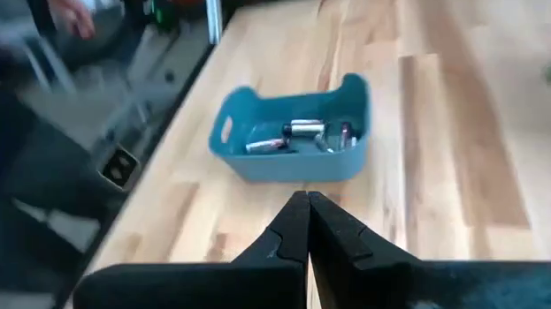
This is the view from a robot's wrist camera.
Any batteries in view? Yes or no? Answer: Yes.
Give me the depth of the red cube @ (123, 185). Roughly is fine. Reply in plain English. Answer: I can't spot any red cube.
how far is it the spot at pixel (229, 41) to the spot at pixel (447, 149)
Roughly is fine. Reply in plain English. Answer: About 42cm.
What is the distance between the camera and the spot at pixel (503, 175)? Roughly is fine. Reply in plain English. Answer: 24cm.
